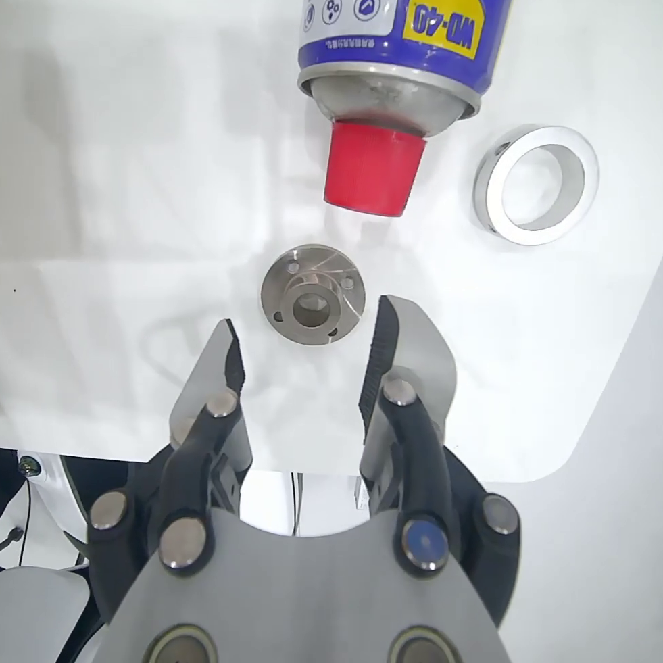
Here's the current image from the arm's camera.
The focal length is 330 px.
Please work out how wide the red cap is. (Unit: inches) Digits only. 1.3
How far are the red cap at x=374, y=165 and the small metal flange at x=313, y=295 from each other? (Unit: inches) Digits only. 3.2
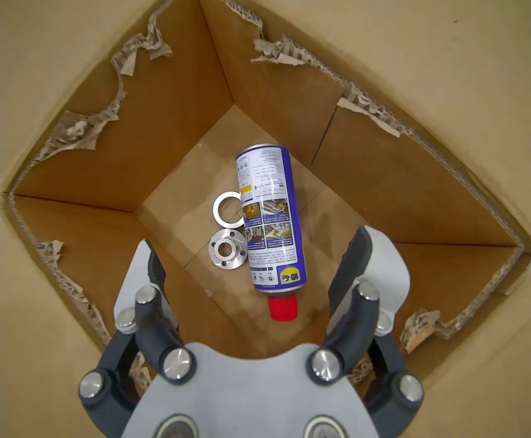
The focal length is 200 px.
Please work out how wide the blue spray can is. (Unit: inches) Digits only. 2.3
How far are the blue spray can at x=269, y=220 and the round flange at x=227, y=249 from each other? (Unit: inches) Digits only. 4.1
